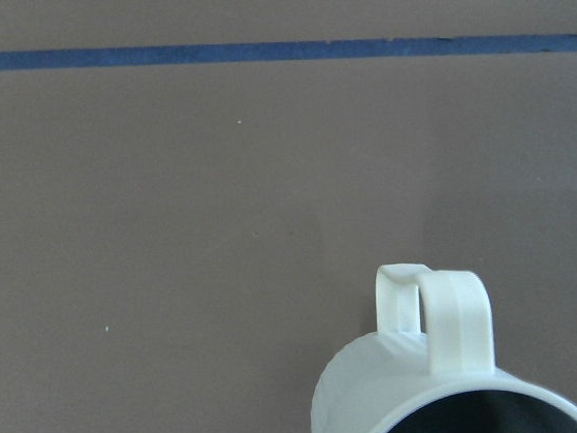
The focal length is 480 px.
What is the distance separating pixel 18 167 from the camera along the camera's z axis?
24.8cm

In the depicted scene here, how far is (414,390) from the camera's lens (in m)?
0.171

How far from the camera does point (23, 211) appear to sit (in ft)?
0.813

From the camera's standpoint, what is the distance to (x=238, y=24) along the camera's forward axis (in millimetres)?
255

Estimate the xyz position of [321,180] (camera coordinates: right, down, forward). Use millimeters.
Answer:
(18, -19, 255)

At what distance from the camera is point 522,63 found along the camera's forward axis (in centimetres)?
26.1

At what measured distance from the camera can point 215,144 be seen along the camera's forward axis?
0.830ft

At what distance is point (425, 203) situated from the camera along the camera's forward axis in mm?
257

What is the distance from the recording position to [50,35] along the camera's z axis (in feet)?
0.823

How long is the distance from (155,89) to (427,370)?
189 millimetres

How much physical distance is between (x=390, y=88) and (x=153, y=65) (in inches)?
4.95

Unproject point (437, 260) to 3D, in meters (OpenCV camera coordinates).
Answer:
(0.080, 0.024, 0.256)

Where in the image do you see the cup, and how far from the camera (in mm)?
[415,388], 172 mm

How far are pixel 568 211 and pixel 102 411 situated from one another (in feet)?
0.884

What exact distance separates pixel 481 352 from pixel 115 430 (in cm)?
18.5
